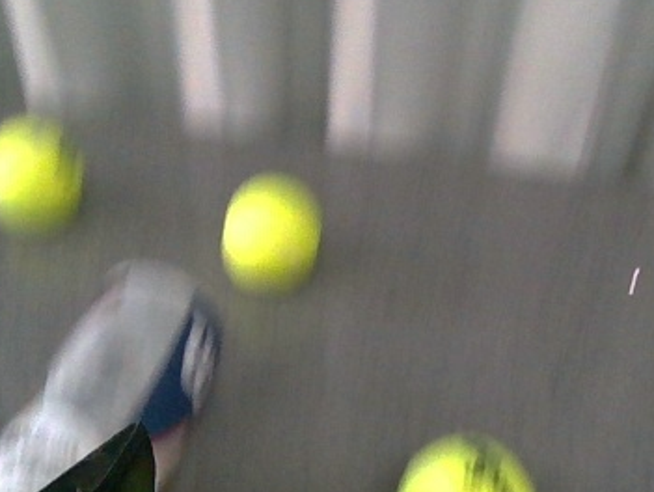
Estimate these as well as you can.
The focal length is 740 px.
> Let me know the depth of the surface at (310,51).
0.699 m
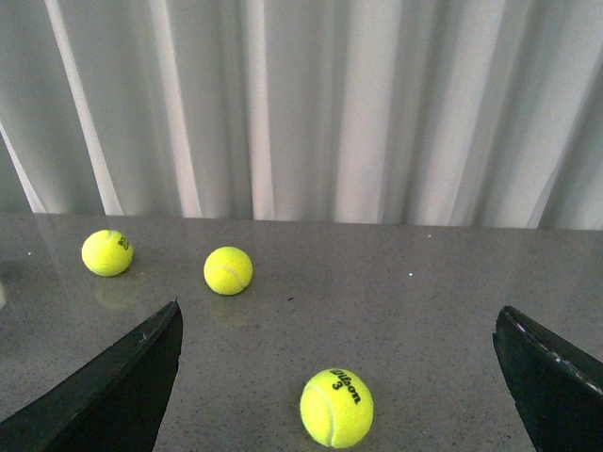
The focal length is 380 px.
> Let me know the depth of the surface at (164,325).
0.089 m
